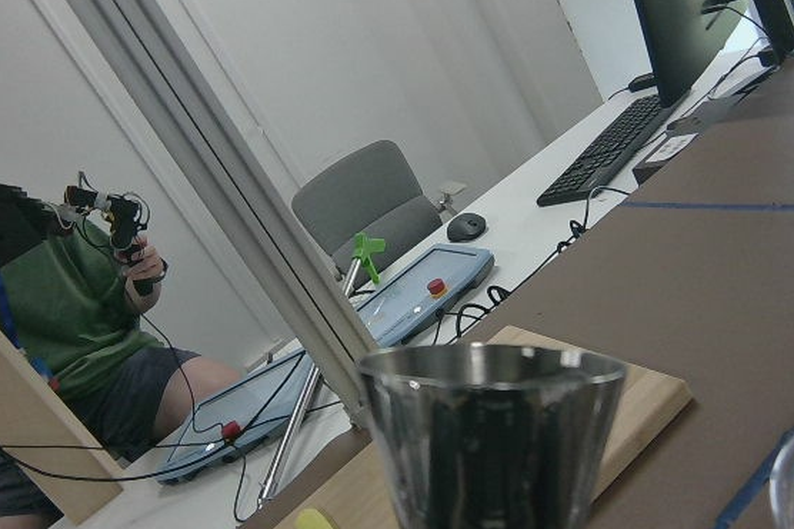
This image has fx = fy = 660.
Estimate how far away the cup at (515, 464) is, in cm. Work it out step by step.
Physical size ≈ 5.9 cm
Opposite edges: (383, 464), (599, 464)
Apparent size = 599 − 383 = 216 px
Distance = focal length × physical size ÷ apparent size = 660 × 5.9 ÷ 216 = 18.0 cm
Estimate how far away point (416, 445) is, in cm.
17.2
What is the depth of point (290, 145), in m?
2.59
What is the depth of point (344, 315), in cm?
66.7
